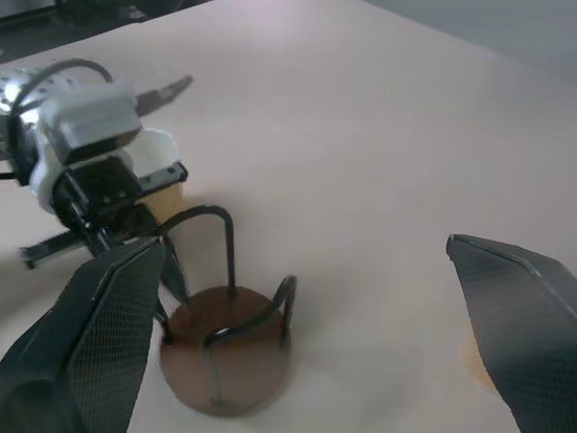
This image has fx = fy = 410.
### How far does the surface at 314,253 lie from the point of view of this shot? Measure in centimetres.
38.8 cm

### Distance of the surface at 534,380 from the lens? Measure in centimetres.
7.4 cm

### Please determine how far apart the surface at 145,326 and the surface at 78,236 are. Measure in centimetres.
19.9 cm

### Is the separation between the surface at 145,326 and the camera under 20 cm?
yes

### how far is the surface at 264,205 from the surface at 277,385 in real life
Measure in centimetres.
18.4 cm

